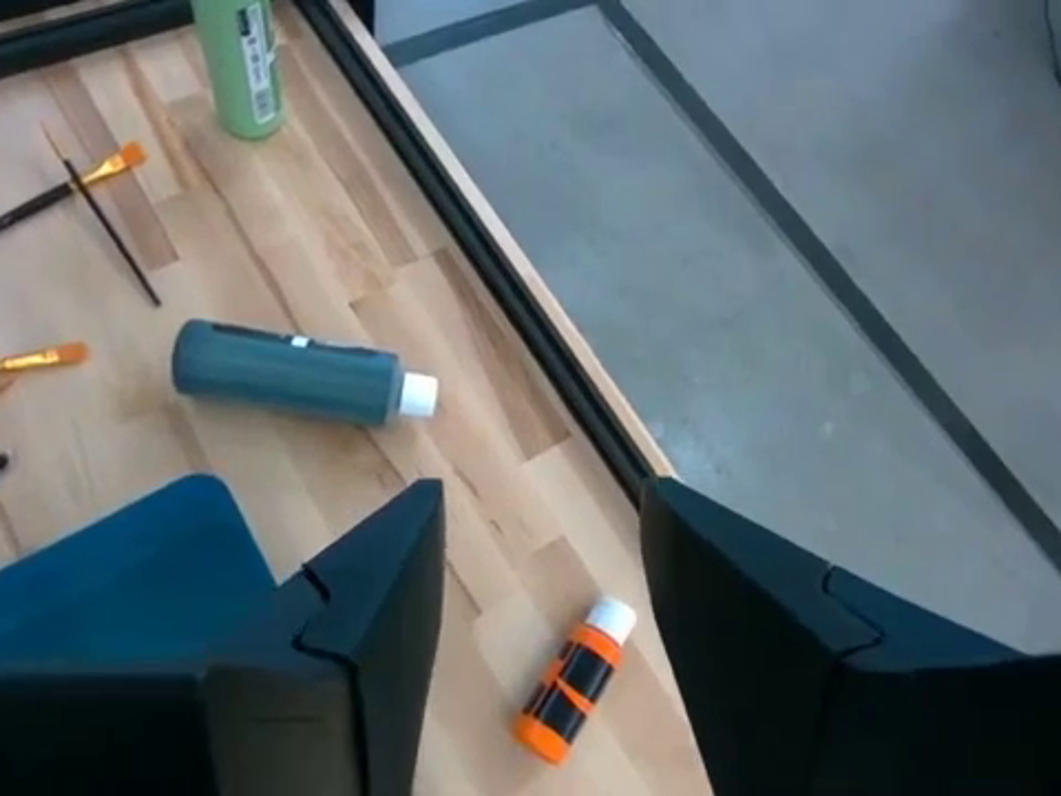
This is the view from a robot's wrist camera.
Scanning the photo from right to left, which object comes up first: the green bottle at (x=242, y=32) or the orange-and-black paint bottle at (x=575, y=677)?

The orange-and-black paint bottle.

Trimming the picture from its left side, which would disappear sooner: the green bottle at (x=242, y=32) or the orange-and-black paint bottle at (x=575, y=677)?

The green bottle.

